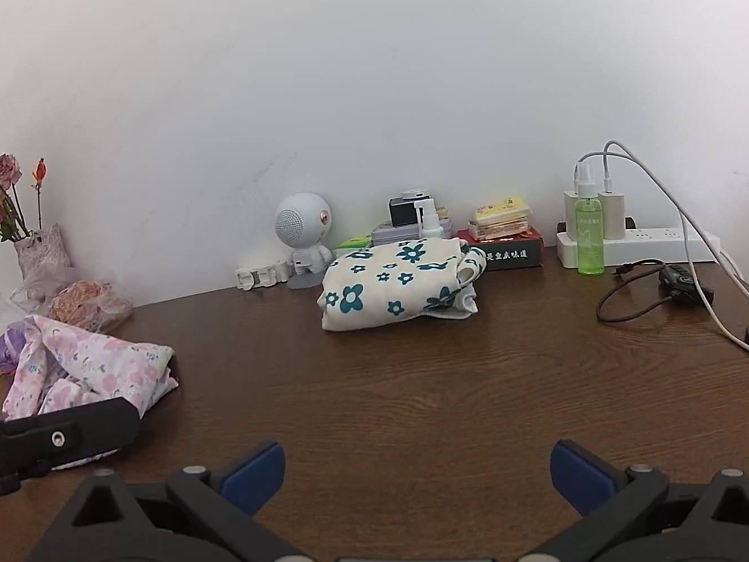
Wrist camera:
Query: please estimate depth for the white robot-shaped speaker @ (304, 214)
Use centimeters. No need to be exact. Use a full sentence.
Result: Looking through the camera, the white robot-shaped speaker @ (304, 214) is about 54 centimeters away.
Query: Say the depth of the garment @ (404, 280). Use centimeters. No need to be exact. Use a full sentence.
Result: The depth of the garment @ (404, 280) is 37 centimeters.
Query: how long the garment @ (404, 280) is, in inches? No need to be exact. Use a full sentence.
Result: Lengthwise, the garment @ (404, 280) comes in at around 6 inches.
